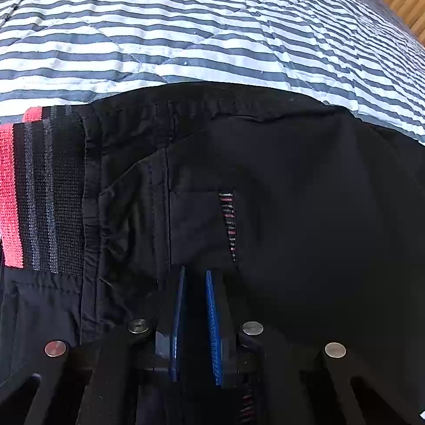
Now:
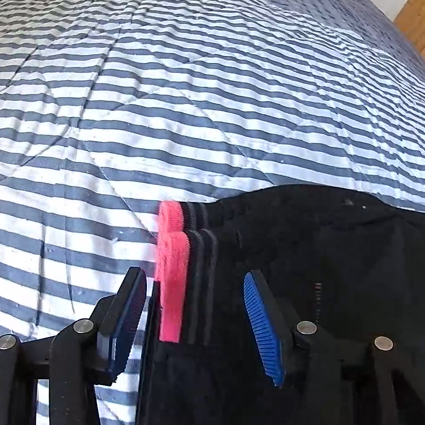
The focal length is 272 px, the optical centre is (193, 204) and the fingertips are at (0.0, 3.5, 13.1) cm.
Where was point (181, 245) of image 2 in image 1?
[4, 137]
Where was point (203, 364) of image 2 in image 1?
[56, 296]
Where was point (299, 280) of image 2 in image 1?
[197, 191]
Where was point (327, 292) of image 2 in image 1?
[243, 208]
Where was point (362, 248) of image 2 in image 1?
[293, 147]
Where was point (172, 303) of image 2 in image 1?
[5, 215]
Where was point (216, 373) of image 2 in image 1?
[76, 308]
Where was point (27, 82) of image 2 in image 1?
out of view
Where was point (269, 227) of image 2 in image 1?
[139, 118]
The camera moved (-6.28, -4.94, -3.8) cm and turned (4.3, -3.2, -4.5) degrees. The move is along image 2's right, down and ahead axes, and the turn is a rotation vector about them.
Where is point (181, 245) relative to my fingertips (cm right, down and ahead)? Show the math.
Same point in image 1: (4, 137)
Lens distortion: too large to triangulate
Estimated depth ≈ 13.7 cm
Right of the camera = (x - centre x) · depth / focal length = (181 - 193) · 13.7 / 272 = -0.6 cm
Down from the camera = (y - centre y) · depth / focal length = (245 - 204) · 13.7 / 272 = 2.1 cm
Offset = (right, down, depth) - fingertips = (-0.6, 2.1, 13.7) - (0.0, 3.5, 13.1) = (-0.6, -1.4, 0.6) cm
Between the fingers? maybe
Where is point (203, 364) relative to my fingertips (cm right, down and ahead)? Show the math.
Same point in image 1: (56, 296)
Lens distortion: too large to triangulate
Estimated depth ≈ 13.8 cm
Right of the camera ≈ 0.6 cm
Down from the camera ≈ 9.3 cm
Offset = (right, down, depth) - fingertips = (0.6, 9.3, 13.8) - (0.0, 3.5, 13.1) = (0.6, 5.8, 0.7) cm
Between the fingers? no
